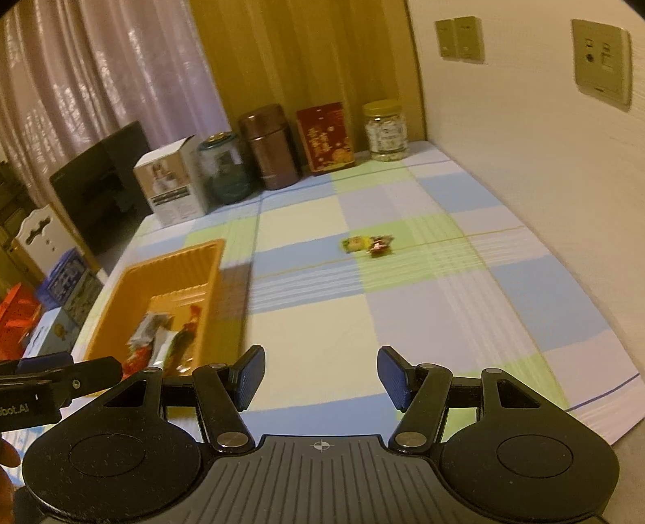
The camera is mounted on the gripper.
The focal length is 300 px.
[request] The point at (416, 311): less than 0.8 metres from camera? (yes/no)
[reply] yes
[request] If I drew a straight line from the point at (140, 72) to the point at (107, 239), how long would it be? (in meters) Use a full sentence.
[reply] The point at (140, 72) and the point at (107, 239) sit about 0.988 metres from each other.
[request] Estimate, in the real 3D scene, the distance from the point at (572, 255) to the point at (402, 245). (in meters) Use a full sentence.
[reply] The actual distance between the point at (572, 255) and the point at (402, 245) is close to 0.265 metres.
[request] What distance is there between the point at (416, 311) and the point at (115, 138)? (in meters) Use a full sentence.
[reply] The real-world distance between the point at (416, 311) and the point at (115, 138) is approximately 1.018 metres.
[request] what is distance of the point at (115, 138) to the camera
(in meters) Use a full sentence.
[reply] Relative to the camera, the point at (115, 138) sits at a depth of 0.774 metres.
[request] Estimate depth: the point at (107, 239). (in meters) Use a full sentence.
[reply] The estimated depth of the point at (107, 239) from the camera is 0.914 metres.
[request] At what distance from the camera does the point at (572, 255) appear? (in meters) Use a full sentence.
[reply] The distance between the lens and the point at (572, 255) is 0.319 metres.
